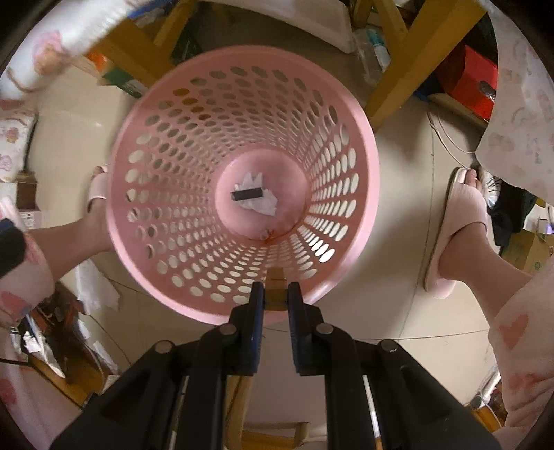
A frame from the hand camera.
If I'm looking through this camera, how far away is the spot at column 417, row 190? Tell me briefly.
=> 330 millimetres, roughly.
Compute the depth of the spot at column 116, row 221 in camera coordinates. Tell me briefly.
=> About 160 millimetres.
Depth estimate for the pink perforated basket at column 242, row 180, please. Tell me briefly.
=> Around 358 millimetres.
